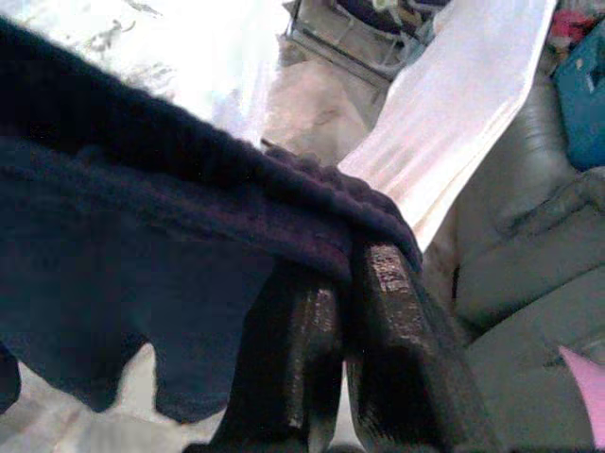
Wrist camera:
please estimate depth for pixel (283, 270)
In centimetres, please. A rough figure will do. 7 cm
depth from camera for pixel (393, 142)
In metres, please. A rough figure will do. 0.61 m
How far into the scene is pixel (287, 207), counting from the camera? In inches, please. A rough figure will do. 3 in
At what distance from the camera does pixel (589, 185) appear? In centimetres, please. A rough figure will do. 78 cm
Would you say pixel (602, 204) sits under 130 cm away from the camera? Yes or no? yes
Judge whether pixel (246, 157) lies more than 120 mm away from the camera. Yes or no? no
